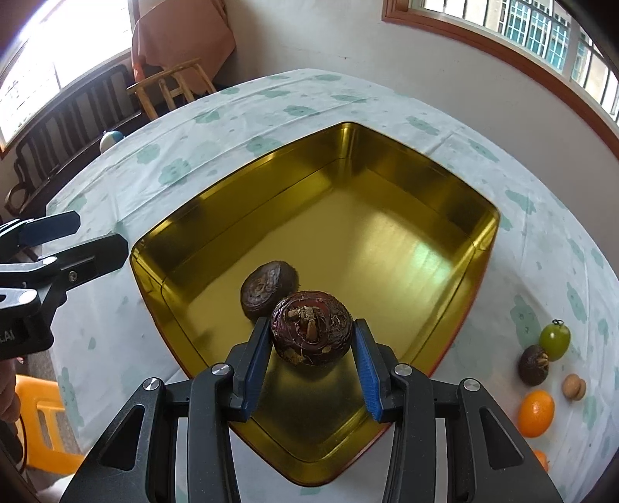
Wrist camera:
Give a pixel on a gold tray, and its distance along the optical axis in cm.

(457, 194), 16.8 centimetres

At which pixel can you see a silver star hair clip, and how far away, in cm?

There isn't a silver star hair clip in this view.

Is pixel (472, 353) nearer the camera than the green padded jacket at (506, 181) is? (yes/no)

I don't see a green padded jacket.

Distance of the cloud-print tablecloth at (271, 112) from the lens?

The cloud-print tablecloth at (271, 112) sits about 31.6 centimetres away.

